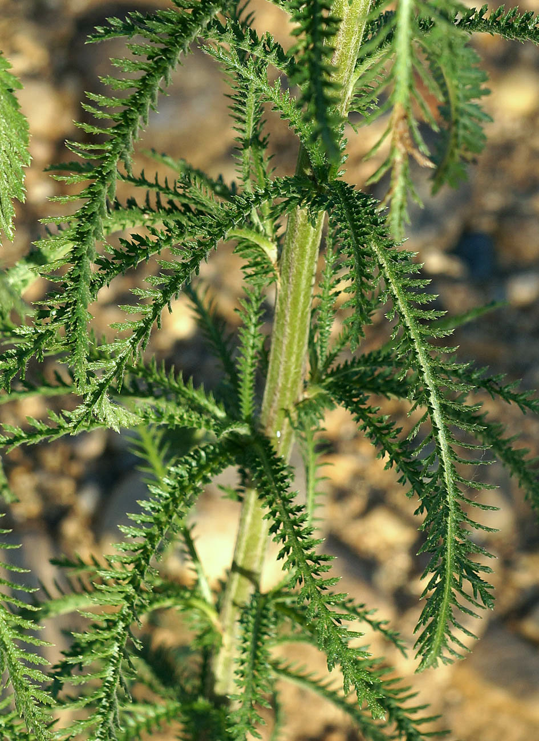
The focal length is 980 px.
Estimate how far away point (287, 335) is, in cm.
14.5
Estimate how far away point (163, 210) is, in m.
0.143
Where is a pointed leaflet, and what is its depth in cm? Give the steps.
Location: (444, 418)
Endpoints: (370, 200), (462, 648)
Apparent size = √((462 - 370)² + (648 - 200)²) = 457 px
Real size ≈ 6.0 cm
Distance = focal length · real size / apparent size = 980 · 6.0 / 457 = 12.9 cm
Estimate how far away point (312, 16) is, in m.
0.117
